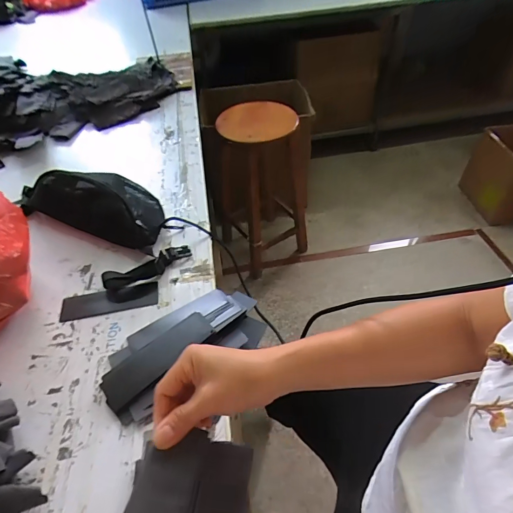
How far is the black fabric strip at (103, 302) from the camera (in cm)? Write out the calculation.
Opposite edges: (60, 310), (158, 292)
True size ≈ 15.4 cm
Size in the image = √((158 - 60)² + (310 - 292)²) = 100 px
Focal length ≈ 360 px
Depth = focal length · true size / size in the image = 360 · 15.4 / 100 = 55.4 cm
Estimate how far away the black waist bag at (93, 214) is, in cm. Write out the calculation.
Opposite edges: (24, 186), (160, 231)
True size ≈ 26.7 cm
Size in the image = √((160 - 24)² + (231 - 186)²) = 143 px
Depth = focal length · true size / size in the image = 360 · 26.7 / 143 = 67.2 cm
